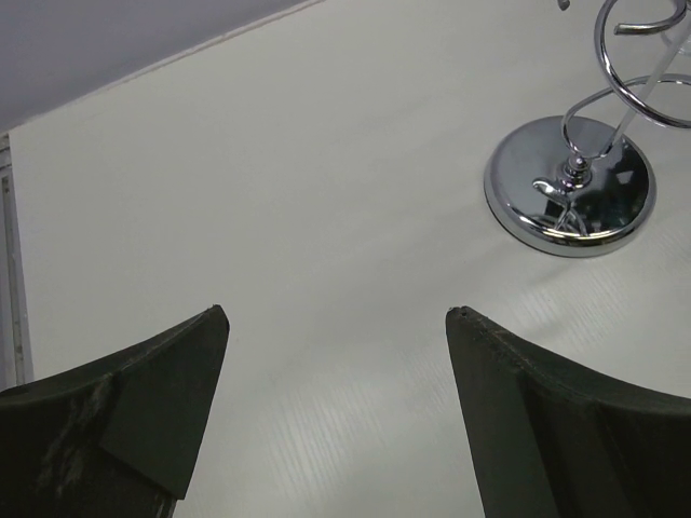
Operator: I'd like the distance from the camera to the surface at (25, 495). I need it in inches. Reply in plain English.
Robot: From the lens, the surface at (25, 495) is about 2.7 in away.
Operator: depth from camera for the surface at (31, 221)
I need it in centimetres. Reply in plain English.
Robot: Along the camera's viewing axis, the surface at (31, 221) is 46.1 cm out.
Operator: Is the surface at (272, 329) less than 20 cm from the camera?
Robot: No.
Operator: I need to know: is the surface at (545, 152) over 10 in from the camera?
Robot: Yes.
